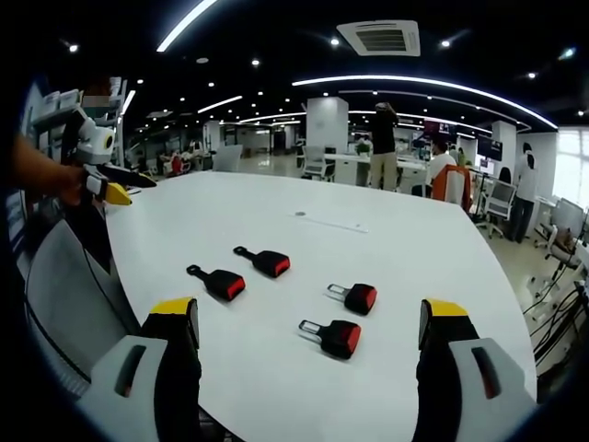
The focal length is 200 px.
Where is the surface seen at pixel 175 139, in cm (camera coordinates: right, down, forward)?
(-426.6, -261.2, 529.1)

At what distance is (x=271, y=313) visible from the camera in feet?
0.964

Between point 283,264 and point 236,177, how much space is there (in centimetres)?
129.6

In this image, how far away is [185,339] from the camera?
0.206 ft

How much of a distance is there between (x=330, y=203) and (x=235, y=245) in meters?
0.476

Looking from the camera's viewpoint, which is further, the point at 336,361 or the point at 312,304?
the point at 312,304

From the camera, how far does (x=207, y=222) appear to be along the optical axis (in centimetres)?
65.5

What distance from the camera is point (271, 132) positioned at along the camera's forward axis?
19.371 ft

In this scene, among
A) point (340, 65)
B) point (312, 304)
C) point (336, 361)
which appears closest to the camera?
point (336, 361)

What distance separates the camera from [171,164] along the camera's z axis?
4457mm

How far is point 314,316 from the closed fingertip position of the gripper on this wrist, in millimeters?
195

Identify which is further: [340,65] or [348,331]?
[340,65]

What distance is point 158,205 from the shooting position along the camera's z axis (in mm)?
862

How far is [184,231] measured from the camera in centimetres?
58.0

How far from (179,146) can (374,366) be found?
23.553 ft

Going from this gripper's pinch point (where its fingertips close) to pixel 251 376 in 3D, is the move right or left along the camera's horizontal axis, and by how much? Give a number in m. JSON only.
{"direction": "left", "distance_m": 0.067}

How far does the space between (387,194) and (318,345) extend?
949 mm

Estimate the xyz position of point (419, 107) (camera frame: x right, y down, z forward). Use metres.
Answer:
(4.043, -3.695, 4.954)

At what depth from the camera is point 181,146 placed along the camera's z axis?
17.993 feet

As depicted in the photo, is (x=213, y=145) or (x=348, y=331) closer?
(x=348, y=331)

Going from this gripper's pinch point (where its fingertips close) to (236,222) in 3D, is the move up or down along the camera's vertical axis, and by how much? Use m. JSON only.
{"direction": "up", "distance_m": 0.039}

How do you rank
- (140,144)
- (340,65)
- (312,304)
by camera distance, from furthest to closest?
(140,144) → (340,65) → (312,304)

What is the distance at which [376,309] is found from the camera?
29.3cm

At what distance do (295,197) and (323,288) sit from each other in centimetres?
63.4

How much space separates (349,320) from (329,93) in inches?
247.36

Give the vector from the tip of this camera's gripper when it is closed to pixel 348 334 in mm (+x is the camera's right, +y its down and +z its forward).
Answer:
(61, 100, 98)

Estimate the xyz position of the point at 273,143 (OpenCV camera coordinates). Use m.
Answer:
(-0.852, -2.348, 5.949)
